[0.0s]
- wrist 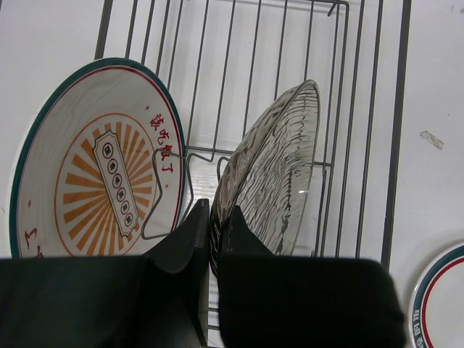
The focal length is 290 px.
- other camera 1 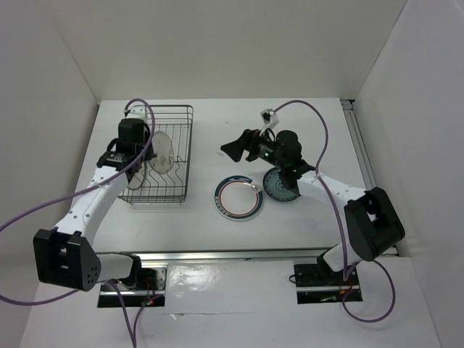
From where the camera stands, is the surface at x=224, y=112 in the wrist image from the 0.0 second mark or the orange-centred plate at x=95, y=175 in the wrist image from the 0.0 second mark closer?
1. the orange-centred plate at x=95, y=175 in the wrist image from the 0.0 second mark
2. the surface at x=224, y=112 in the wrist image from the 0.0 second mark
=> 1
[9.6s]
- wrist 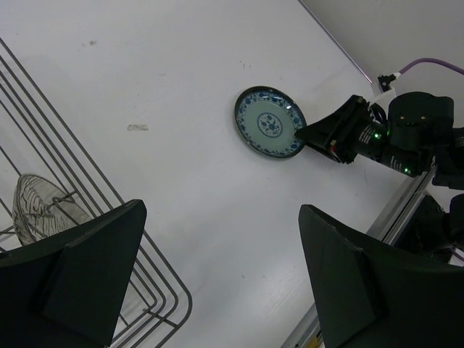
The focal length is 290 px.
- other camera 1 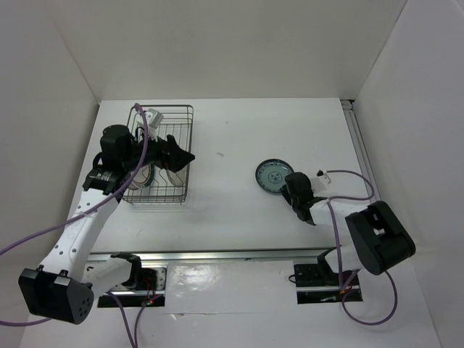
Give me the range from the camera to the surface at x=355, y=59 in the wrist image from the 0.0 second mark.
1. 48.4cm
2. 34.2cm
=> 2
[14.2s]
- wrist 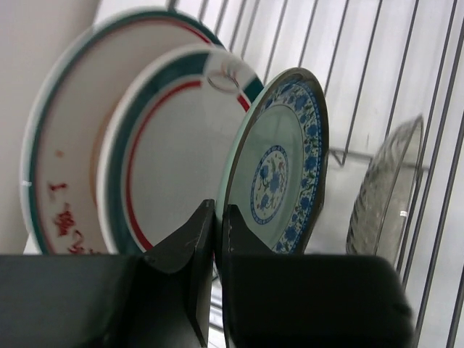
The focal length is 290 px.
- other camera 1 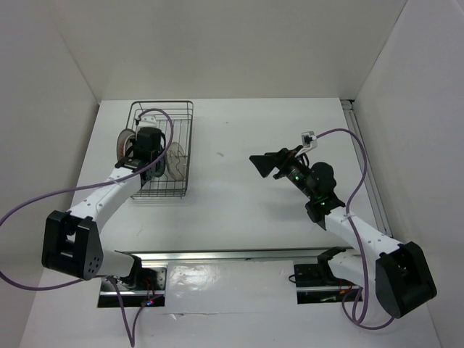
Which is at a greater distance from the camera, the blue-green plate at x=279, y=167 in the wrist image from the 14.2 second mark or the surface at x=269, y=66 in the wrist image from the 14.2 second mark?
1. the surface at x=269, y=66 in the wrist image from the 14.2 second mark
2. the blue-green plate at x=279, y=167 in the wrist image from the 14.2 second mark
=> 1
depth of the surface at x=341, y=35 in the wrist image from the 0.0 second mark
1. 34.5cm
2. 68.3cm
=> 1
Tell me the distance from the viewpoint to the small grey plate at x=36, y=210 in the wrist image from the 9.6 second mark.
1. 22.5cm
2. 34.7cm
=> 2
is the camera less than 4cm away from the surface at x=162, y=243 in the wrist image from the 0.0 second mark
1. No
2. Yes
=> 1
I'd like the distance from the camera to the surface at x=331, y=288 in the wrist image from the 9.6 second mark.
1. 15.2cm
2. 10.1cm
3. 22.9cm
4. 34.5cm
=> 2
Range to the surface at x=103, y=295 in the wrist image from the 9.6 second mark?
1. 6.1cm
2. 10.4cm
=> 2
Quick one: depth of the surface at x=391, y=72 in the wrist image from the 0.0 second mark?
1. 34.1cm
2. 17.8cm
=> 1
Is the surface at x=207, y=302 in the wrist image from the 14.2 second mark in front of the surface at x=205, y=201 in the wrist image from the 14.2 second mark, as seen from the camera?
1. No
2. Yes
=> 2
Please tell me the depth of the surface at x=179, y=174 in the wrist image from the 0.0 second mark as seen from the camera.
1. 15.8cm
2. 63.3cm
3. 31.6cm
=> 3
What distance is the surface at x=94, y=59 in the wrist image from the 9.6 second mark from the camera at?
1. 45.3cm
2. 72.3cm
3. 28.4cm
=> 1
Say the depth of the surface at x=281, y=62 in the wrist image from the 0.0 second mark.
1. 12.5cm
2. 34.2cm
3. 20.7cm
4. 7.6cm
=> 2
